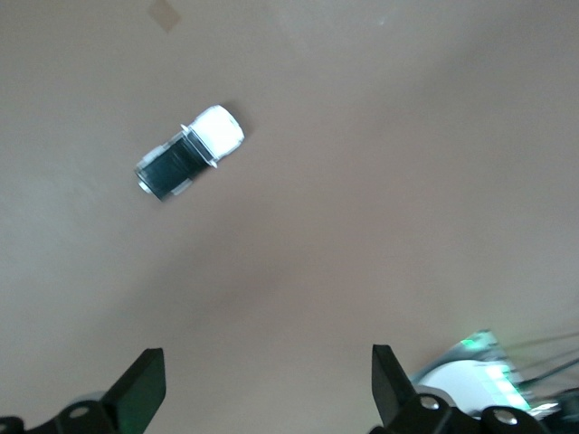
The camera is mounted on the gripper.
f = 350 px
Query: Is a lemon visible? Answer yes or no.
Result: No
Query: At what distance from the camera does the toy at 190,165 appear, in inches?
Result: 16
